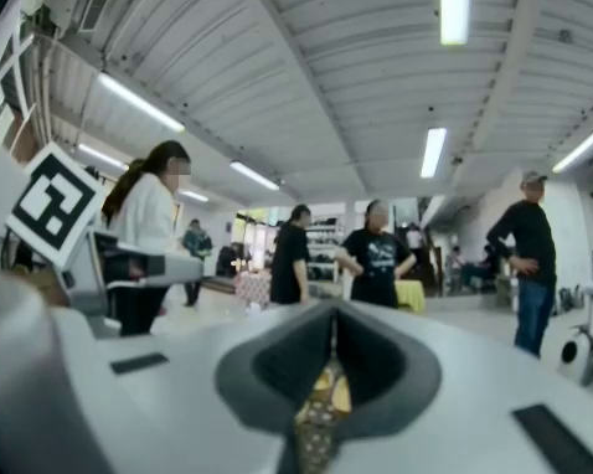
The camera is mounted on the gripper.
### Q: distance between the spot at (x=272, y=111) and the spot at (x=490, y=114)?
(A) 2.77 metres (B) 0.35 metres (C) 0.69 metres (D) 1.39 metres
A

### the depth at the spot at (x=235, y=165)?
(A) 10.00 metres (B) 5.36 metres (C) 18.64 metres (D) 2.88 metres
D

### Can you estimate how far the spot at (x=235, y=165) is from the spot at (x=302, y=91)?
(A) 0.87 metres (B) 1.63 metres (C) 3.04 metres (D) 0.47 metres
B

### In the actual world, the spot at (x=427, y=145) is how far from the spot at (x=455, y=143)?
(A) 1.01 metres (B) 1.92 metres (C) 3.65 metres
A

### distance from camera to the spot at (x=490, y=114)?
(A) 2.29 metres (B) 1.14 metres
B

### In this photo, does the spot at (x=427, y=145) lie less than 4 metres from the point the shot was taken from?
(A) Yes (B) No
A

